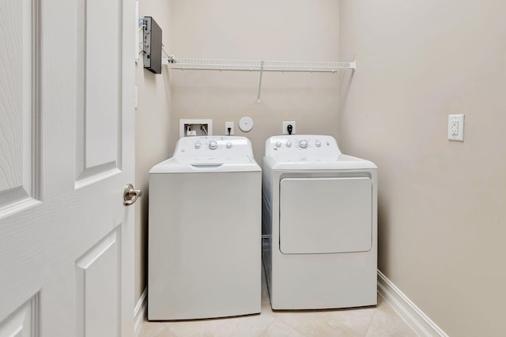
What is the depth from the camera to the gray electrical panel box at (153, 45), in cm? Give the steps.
Edges: (152, 17), (152, 72)
True size across the line of sight ≈ 31.2 cm
Apparent size = 72 - 17 = 55 px
Focal length ≈ 280 px
Depth = focal length · true size / apparent size = 280 · 31.2 / 55 = 158.8 cm
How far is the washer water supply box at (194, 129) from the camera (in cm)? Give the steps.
Edges: (179, 128), (212, 128)
True size across the line of sight ≈ 27.3 cm
Apparent size = 212 - 179 = 33 px
Depth = focal length · true size / apparent size = 280 · 27.3 / 33 = 231.6 cm
